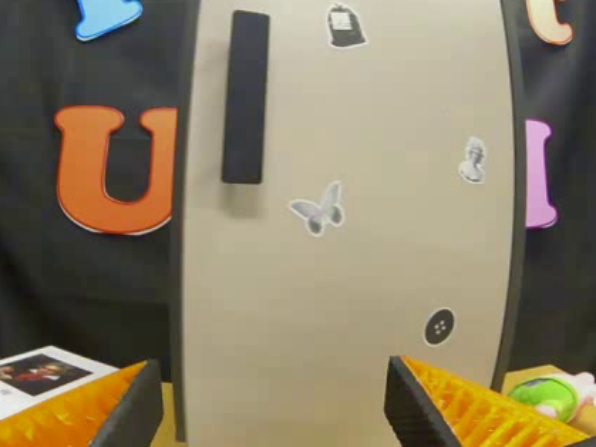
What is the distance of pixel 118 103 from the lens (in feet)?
2.738

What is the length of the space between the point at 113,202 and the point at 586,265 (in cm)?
105.3

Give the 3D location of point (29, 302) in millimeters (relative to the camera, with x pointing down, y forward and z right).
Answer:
(204, 817, -550)

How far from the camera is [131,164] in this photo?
0.825 meters

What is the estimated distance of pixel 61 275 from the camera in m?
0.812

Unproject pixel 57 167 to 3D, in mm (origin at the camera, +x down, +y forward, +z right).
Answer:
(-115, 811, -479)

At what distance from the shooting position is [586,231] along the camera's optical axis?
91.8cm

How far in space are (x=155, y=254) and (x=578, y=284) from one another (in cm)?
93.4

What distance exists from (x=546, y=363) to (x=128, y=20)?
1317 mm

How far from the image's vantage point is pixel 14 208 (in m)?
0.790

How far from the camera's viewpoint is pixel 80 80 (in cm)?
82.5

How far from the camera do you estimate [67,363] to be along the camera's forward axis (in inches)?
23.93

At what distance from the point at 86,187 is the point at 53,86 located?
261 millimetres

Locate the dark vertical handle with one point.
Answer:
(245,96)

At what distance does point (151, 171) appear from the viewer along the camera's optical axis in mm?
829

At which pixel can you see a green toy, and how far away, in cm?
(548,395), 53.2 cm
